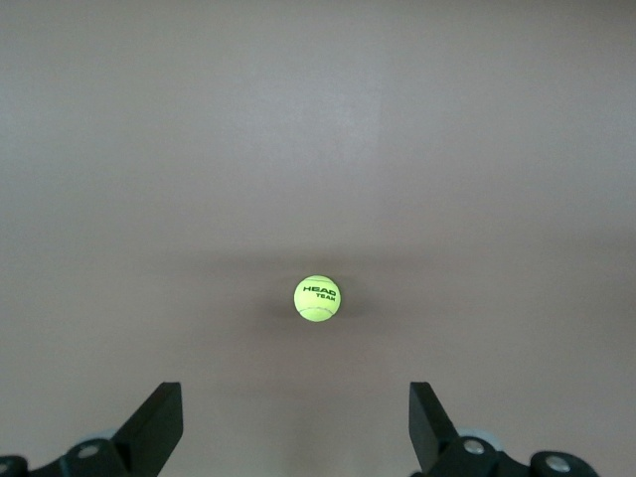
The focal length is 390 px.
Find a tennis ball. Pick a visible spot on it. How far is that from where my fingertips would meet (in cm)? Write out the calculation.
Where the fingertips would meet: pixel (296, 388), depth ≈ 16.4 cm
Tennis ball: pixel (318, 297), depth ≈ 53.3 cm
Ahead = object depth − fingertip depth = 53.3 − 16.4 = 36.9 cm
Right of the fingertips ≈ 0.7 cm
Down from the fingertips ≈ 1.3 cm
Total distance = √(ahead² + right² + down²) = √(36.9² + 0.7² + 1.3²) = 36.9 cm
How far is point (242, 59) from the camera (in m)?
0.531
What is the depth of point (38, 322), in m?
0.597
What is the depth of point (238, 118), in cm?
54.5
